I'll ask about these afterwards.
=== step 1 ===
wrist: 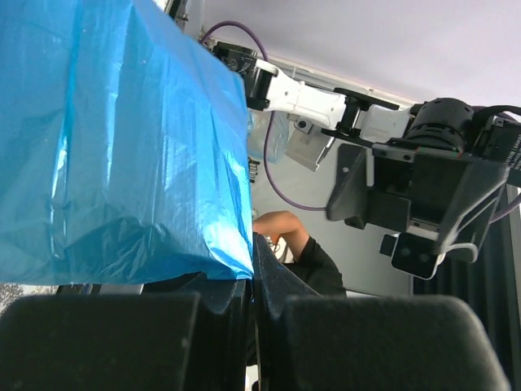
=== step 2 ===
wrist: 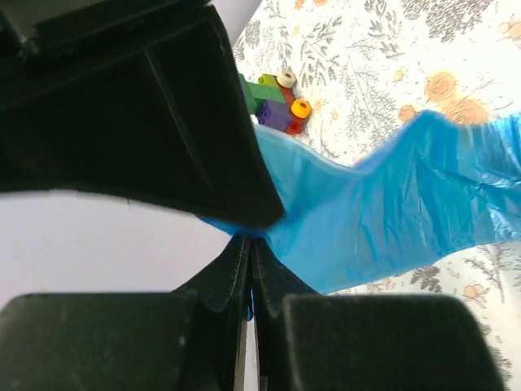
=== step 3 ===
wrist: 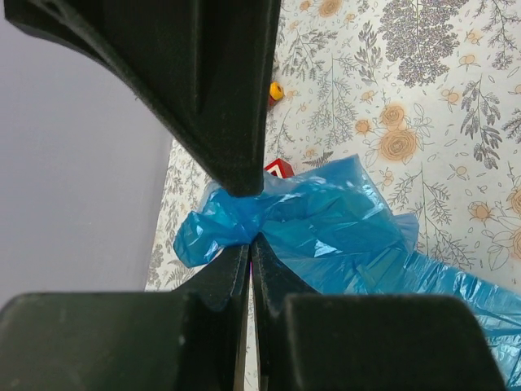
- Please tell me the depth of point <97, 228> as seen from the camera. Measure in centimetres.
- 58.8 cm.
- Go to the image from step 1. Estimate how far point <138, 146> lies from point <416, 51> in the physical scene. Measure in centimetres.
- 82.3 cm.
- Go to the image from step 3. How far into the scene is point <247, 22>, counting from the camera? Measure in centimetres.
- 9.3 cm.
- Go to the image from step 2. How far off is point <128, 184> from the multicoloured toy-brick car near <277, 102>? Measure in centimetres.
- 39.6 cm.
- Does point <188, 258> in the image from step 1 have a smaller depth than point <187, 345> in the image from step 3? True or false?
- False.
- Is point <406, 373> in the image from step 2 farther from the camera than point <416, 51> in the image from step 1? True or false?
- False.
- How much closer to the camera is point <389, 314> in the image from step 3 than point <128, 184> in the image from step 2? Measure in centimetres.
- 6.1 cm.
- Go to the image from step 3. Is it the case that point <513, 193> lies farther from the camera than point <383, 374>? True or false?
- True.
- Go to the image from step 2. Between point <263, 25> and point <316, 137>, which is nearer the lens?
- Point <316, 137>.
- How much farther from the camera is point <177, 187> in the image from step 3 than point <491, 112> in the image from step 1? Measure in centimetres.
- 32.4 cm.
